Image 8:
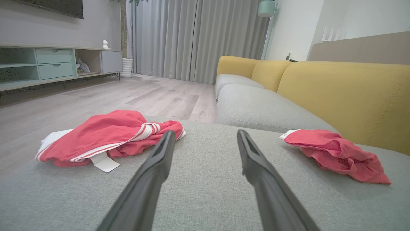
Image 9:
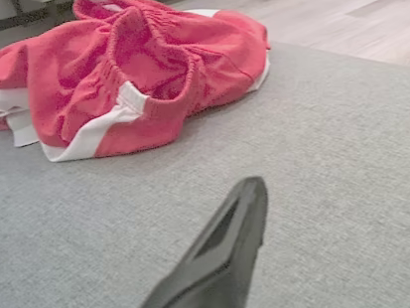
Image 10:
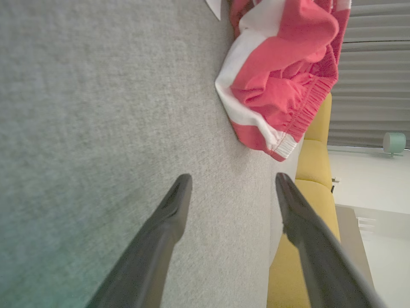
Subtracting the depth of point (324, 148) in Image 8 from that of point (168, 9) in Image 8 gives 3.08 m.
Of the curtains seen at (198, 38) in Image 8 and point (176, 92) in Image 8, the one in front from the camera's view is point (176, 92) in Image 8.
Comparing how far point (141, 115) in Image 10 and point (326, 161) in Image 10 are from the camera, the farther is point (326, 161) in Image 10.
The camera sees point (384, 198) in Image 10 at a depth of 1.76 m.
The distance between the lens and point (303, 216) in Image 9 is 0.27 m.
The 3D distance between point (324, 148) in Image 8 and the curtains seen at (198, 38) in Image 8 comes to 3.81 m.
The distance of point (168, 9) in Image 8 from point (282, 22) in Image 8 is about 2.38 m.
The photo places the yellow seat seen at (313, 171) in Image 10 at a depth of 1.76 m.
